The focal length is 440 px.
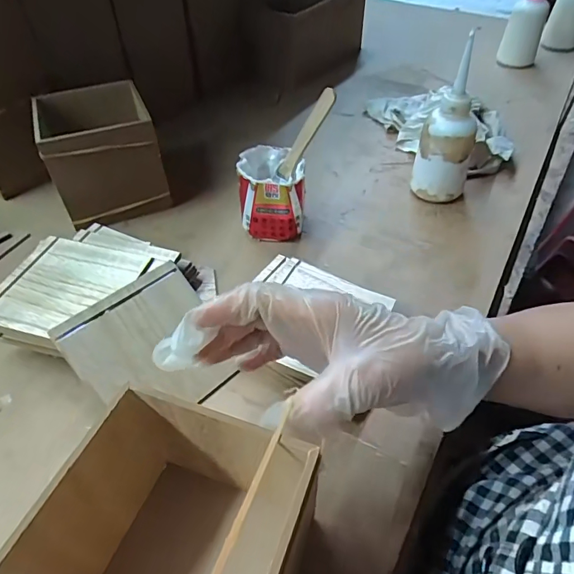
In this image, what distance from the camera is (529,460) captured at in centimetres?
35.5

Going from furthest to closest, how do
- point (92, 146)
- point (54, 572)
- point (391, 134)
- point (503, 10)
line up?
point (503, 10) → point (391, 134) → point (92, 146) → point (54, 572)

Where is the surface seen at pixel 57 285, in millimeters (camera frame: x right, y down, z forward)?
(-195, -1, 370)

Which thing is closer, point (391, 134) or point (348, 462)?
point (348, 462)

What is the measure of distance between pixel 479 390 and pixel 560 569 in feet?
0.317

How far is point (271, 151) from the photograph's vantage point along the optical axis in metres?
0.461

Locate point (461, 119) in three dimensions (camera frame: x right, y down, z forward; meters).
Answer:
(0.184, -0.177, 0.461)

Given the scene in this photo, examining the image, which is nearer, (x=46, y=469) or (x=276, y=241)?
(x=46, y=469)

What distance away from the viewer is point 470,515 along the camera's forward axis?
13.02 inches

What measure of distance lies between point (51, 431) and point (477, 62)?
0.928 metres

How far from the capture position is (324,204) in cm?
51.7

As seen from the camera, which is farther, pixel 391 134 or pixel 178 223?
pixel 391 134

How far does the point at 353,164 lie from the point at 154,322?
36.1 centimetres

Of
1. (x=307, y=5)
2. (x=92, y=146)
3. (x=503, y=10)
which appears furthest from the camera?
(x=503, y=10)

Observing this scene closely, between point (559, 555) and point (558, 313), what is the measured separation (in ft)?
0.564

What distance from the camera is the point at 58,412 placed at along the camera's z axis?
13.48 inches

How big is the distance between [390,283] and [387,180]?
0.178 metres

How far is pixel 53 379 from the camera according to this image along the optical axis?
35.8 cm

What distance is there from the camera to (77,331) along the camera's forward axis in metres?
0.323

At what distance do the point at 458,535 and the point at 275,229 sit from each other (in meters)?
0.313

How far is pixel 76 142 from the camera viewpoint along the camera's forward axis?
422 mm

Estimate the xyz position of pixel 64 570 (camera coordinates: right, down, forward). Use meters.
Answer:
(-0.113, 0.144, 0.222)

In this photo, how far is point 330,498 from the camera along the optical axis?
0.970ft
